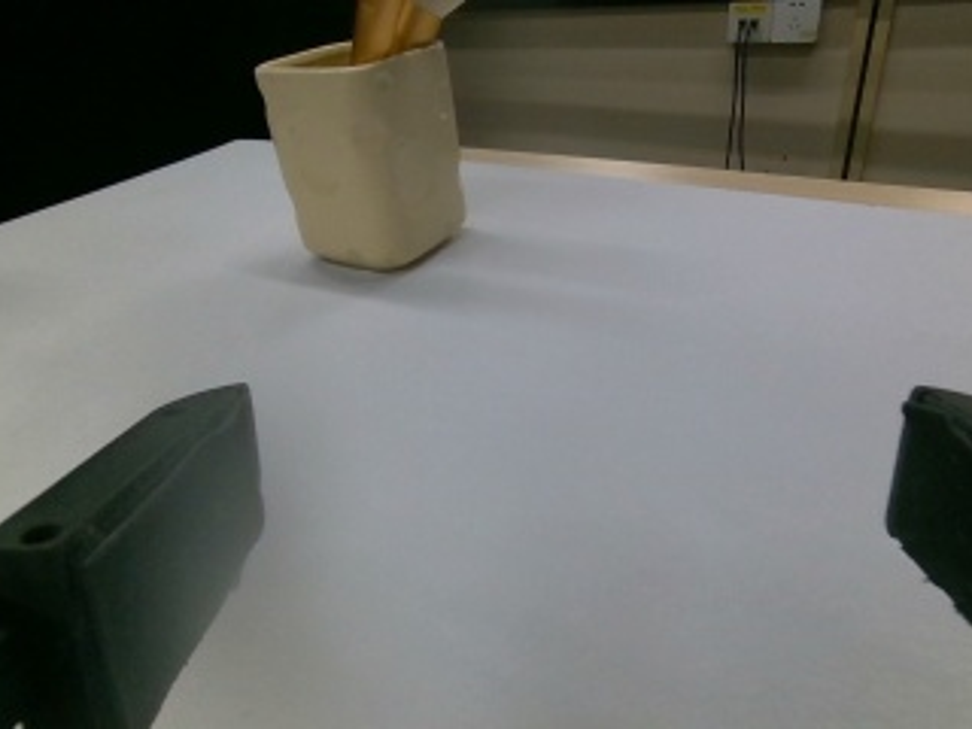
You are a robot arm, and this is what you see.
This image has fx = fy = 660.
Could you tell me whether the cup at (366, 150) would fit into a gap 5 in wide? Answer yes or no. Yes.
